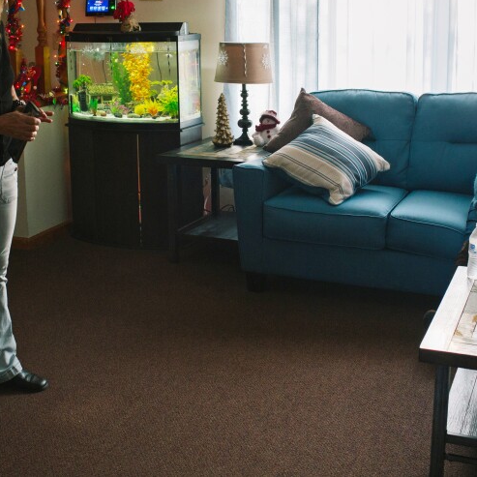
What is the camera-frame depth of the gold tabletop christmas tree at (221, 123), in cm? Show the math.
Edges: (224, 94), (218, 148)
Real size across the line of sight ~ 31.2 cm
Size in pixels = sqrt((224 - 218)**2 + (148 - 94)**2) = 54 px
Focal length ~ 790 px
Distance = focal length * real size / size in pixels = 790 * 31.2 / 54 = 456.4 cm
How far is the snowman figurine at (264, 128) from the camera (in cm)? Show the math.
Edges: (275, 111), (257, 146)
Real size across the line of sight ~ 22.2 cm
Size in pixels = sqrt((275 - 257)**2 + (146 - 111)**2) = 39 px
Distance = focal length * real size / size in pixels = 790 * 22.2 / 39 = 449.7 cm
